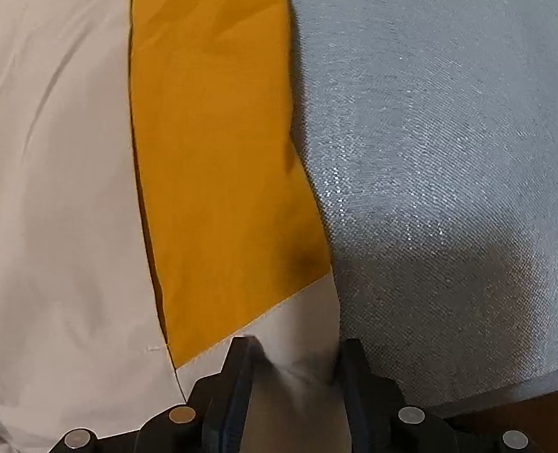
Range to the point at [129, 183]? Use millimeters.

~127 mm

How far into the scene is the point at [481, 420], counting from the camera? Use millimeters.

~113 mm

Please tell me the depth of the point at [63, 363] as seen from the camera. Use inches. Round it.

~5 in

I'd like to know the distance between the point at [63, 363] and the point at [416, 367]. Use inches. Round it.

~6 in

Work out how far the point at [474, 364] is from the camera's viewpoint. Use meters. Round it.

~0.11 m

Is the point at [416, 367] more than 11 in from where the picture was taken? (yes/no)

no

